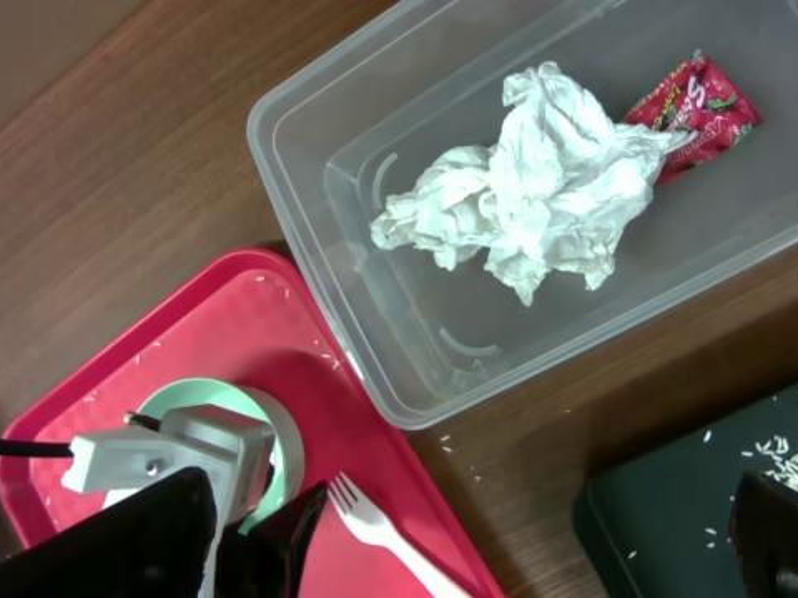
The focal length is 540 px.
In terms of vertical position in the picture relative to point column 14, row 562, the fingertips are further up.
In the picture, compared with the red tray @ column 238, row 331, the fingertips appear lower.
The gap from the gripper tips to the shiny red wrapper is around 0.287 meters.
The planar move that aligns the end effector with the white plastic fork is 0.070 meters to the left and 0.213 meters down.
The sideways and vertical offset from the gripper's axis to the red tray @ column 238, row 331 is 0.167 meters to the left and 0.109 meters down.
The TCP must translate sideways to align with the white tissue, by 0.035 meters to the right.
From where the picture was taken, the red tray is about 0.381 meters away.
